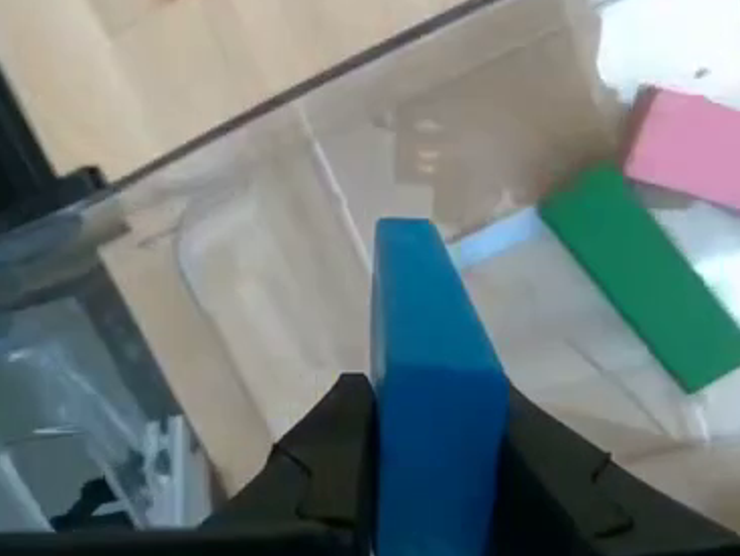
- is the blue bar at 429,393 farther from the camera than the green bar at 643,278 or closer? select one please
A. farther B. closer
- B. closer
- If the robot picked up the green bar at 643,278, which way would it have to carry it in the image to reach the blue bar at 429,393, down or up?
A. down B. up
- A. down
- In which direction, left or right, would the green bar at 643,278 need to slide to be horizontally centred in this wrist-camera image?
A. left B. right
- A. left
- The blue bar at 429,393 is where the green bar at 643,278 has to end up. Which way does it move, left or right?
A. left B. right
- A. left
